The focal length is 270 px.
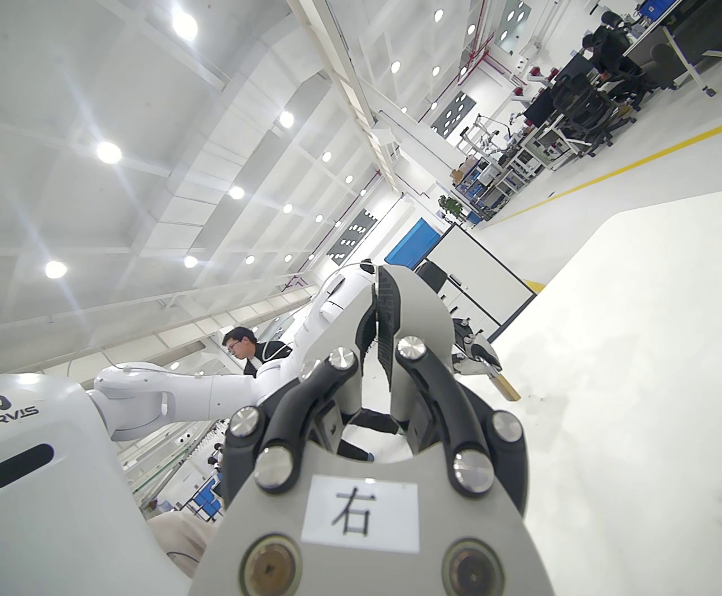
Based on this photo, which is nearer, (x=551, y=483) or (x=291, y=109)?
(x=551, y=483)

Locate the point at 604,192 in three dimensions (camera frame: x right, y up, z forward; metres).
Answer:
(2.216, 0.866, 2.345)

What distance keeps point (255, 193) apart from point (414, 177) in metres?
3.656

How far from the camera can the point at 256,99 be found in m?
3.071

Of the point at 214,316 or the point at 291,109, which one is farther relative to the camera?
the point at 214,316

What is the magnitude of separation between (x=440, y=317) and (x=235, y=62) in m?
3.727

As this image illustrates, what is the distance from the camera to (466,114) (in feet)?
19.540

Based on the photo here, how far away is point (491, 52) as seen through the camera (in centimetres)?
541.8

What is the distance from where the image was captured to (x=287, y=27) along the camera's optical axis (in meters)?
2.719

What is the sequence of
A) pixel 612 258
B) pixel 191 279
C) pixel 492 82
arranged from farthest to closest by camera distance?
pixel 492 82 → pixel 191 279 → pixel 612 258

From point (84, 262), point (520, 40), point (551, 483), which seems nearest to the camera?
point (551, 483)

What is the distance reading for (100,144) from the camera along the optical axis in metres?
2.280

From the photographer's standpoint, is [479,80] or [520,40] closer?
[520,40]

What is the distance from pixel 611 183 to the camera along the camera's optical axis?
2354 mm

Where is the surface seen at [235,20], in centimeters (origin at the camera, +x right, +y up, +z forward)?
(-123.3, 255.0, 235.2)

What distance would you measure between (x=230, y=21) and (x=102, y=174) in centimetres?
196.9

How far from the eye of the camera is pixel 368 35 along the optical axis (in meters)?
3.510

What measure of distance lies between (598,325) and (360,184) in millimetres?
6503

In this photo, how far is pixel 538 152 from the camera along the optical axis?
4767 millimetres

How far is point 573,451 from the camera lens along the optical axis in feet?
0.812

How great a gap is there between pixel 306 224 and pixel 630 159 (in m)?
5.315

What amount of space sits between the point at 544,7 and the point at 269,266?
7.249 metres

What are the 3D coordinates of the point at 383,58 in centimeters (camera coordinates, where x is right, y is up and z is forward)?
(32.3, 362.9, 410.3)
